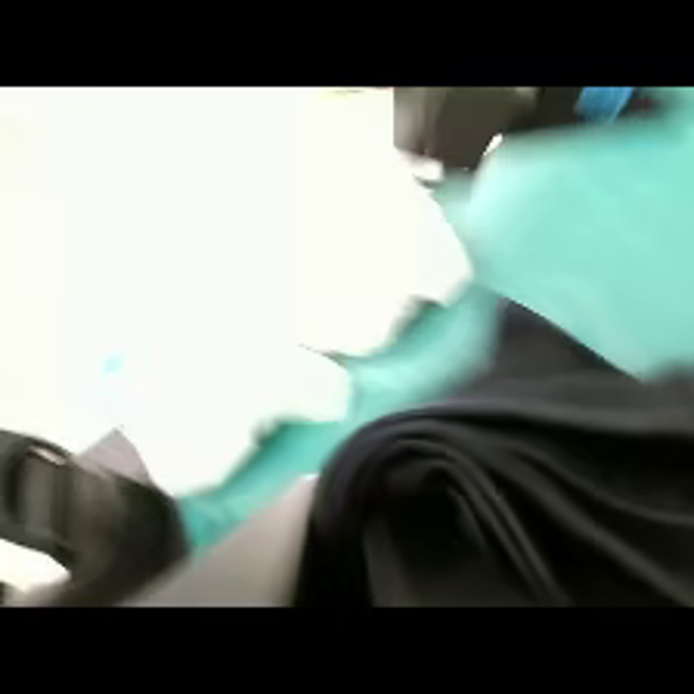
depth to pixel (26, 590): 11 centimeters
